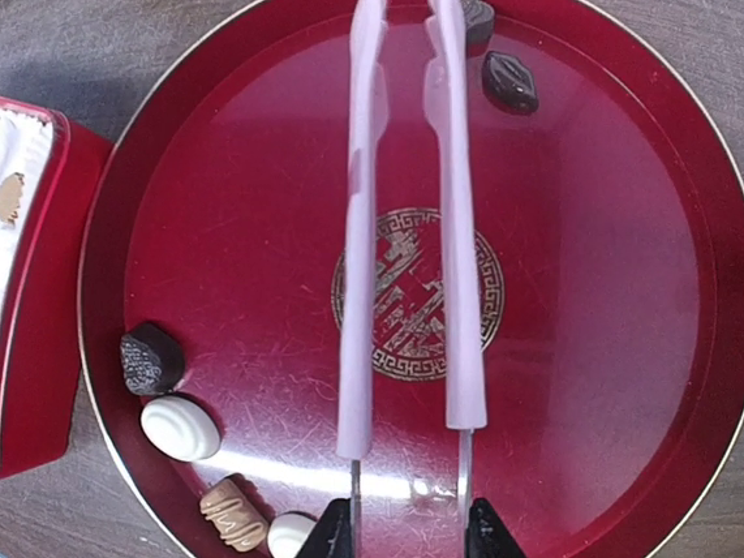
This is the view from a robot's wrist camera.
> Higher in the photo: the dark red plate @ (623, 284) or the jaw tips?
In the photo, the dark red plate @ (623, 284) appears higher than the jaw tips.
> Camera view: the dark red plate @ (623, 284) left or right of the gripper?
I'd say right.
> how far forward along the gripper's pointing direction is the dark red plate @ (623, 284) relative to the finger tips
It's 97 mm.
